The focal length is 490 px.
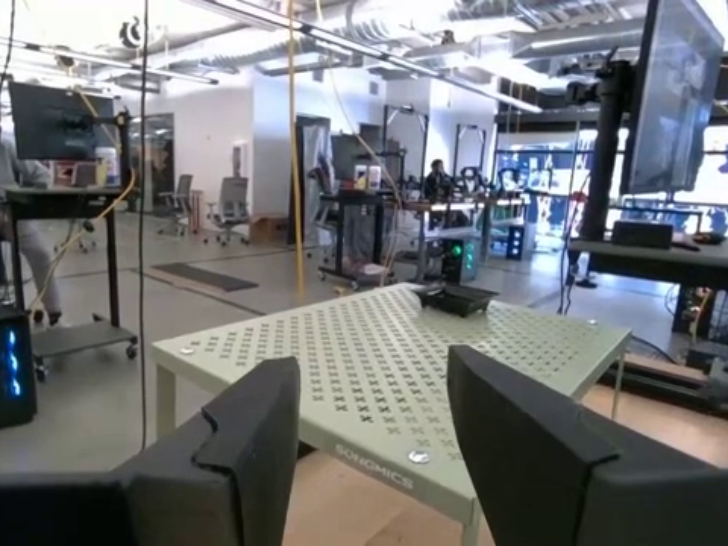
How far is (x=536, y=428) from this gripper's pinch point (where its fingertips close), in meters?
0.045

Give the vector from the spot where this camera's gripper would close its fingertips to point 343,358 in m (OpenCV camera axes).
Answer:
(-0.015, 0.034, 0.203)

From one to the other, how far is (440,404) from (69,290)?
3809 mm

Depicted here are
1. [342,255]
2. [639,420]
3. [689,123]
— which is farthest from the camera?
[342,255]

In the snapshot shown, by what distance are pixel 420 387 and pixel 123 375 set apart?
2.521m

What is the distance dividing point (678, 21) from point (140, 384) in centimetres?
241.2

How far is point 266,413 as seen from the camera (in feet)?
0.242

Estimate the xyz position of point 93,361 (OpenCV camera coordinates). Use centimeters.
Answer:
(-147.6, 48.3, 254.8)

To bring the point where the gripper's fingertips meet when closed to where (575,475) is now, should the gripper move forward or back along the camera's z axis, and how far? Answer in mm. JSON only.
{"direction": "back", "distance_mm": 47}

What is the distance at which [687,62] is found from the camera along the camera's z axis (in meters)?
1.217

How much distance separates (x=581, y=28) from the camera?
4.263 meters

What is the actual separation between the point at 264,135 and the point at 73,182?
11.003ft

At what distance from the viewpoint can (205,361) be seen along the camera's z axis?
0.949 ft

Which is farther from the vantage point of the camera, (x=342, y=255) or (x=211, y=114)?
(x=211, y=114)

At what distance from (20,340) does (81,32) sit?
358.3cm

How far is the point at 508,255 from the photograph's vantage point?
5.253 metres

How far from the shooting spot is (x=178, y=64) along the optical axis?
5106mm

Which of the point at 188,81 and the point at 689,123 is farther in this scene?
the point at 188,81

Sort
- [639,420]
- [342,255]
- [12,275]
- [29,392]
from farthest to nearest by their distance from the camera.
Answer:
1. [342,255]
2. [12,275]
3. [29,392]
4. [639,420]

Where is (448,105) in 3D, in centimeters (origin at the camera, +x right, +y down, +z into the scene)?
(82.3, -166.4, 497.1)

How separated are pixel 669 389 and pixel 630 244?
51.6 cm

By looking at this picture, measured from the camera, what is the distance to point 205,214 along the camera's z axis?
553.2cm

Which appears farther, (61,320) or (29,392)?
(61,320)

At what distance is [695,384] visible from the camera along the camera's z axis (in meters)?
0.688

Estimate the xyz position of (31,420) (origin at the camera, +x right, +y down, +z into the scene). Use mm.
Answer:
(-1403, 624, 1940)

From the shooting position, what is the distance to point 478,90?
481.3 cm

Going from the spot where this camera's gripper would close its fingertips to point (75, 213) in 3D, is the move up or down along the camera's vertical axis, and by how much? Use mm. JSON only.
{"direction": "up", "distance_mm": 309}
